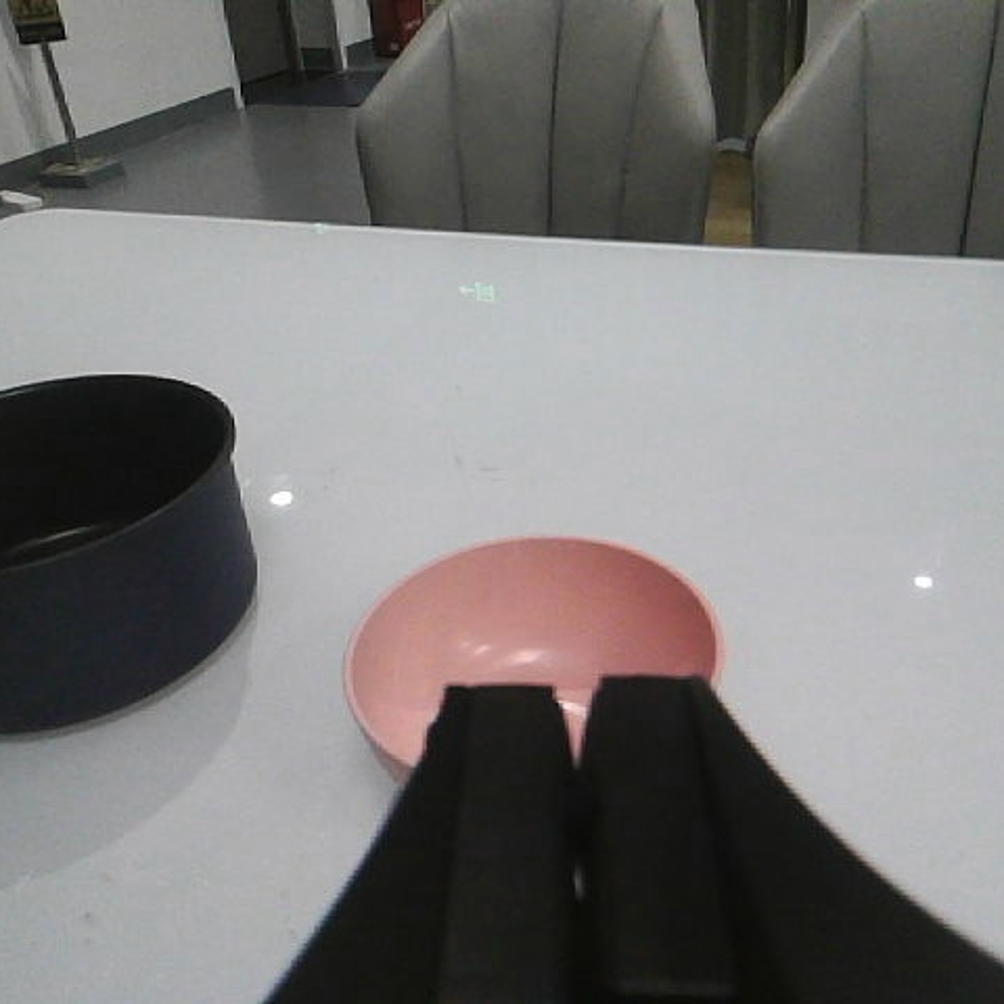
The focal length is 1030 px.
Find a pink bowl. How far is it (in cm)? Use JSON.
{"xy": [561, 611], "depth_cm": 42.5}
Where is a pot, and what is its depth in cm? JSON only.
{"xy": [72, 559], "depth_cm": 38.2}
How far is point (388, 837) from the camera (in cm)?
8.5
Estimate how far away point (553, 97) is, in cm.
135.5
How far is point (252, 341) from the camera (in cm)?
77.0
